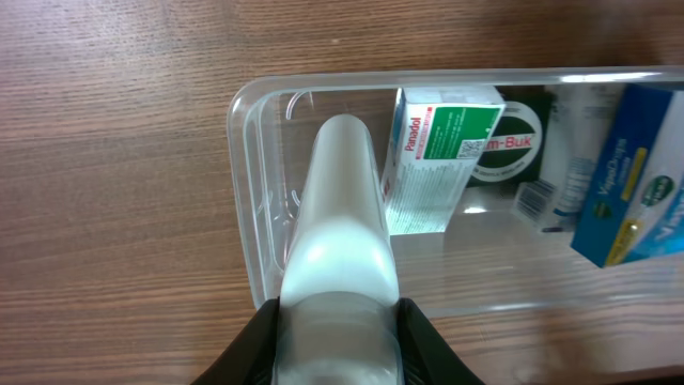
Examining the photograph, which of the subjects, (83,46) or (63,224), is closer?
(83,46)

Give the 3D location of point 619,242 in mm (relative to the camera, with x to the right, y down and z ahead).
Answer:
(166, 29, 207)

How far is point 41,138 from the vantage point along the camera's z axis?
233 mm

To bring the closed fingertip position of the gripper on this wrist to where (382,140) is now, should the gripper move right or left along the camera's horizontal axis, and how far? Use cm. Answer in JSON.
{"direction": "right", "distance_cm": 2.9}

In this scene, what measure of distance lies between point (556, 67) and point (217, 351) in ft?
1.218

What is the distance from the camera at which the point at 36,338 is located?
0.304m

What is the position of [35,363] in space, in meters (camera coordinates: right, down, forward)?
(-0.282, 0.156, 0.316)

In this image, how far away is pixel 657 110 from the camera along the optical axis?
0.174 m

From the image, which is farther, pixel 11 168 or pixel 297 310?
pixel 11 168

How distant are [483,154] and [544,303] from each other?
0.674ft

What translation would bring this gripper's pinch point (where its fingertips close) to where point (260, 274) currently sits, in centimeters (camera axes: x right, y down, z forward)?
(-4.2, 0.8, 8.5)

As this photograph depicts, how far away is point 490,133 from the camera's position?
18.5cm

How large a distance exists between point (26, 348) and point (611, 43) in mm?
534

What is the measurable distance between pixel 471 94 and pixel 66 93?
0.250 metres

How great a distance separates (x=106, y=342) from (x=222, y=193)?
7.56 inches

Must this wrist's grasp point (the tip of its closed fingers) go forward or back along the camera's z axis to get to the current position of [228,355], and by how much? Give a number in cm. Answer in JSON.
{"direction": "back", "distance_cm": 3.2}

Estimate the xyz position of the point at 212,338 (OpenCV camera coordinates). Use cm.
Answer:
(-12.2, 13.5, 32.1)

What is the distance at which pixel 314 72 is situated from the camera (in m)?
0.230

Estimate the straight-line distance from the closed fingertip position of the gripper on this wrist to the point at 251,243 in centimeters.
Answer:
8.7

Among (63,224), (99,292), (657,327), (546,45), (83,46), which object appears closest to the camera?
(83,46)

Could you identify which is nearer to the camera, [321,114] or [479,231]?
[321,114]

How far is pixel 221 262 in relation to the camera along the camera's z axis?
0.287m

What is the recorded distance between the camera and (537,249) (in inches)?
12.27

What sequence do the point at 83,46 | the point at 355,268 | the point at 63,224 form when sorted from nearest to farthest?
1. the point at 355,268
2. the point at 83,46
3. the point at 63,224

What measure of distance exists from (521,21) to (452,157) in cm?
11.4

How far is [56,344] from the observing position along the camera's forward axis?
309 mm

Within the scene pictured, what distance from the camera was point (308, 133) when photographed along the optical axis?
0.247 meters
